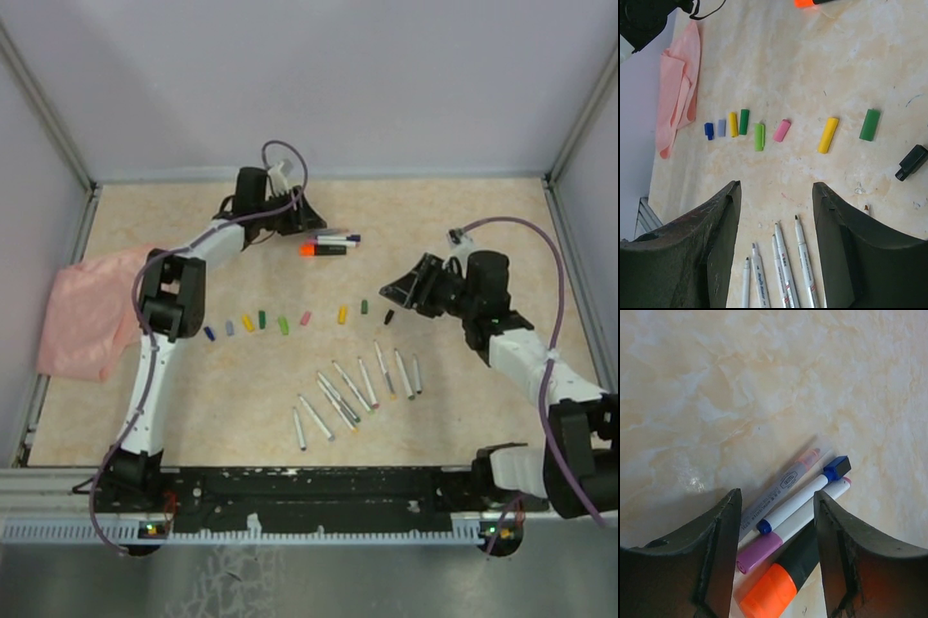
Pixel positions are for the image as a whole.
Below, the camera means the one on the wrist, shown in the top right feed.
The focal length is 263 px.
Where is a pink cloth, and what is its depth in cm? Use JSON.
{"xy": [681, 87], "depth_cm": 63.0}
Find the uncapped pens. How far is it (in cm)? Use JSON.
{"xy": [779, 268], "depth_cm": 33.3}
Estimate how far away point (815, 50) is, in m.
0.33
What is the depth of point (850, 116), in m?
0.28
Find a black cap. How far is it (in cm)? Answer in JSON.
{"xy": [912, 162], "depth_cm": 22.0}
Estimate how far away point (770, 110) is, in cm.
38.0
